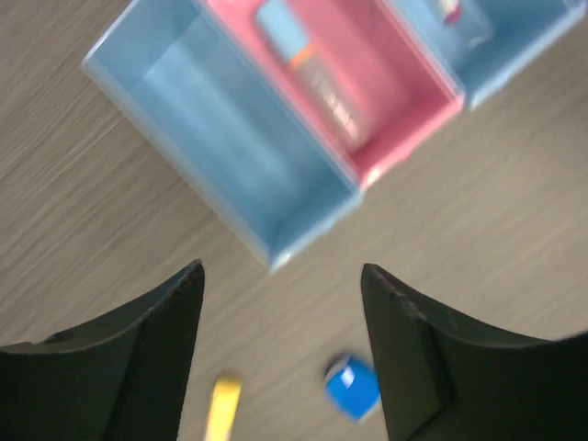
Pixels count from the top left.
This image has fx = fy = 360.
**Question:** Quick sanity check: is the marker at x=223, y=404 closer than 4 in to the end effector tips? Write 1 for yes and 0 for no.
**Answer:** 0

**Question:** How far in the gripper's pointing direction does the pale blue tube at x=308, y=64 lie beyond the fingertips? Use inches. Reply in plain English.
**Answer:** Around 6 in forward.

**Question:** Are my finger tips less than 10 in off from the block at x=352, y=386? Write 1 for yes and 0 for no.
**Answer:** 1

**Question:** Tell me whether the pale blue tube at x=308, y=64 is left or right of the end effector. Reply in plain English.
**Answer:** That's right.

**Question:** How far ahead of the fingertips is the pink bin at x=386, y=101, measured along the gripper's pointing direction? Use inches. Reply in plain English.
**Answer:** 6 in along the approach axis.

**Question:** can u tell if the pink bin at x=386, y=101 is left or right of gripper
Reply in plain English.
**Answer:** The pink bin at x=386, y=101? right.

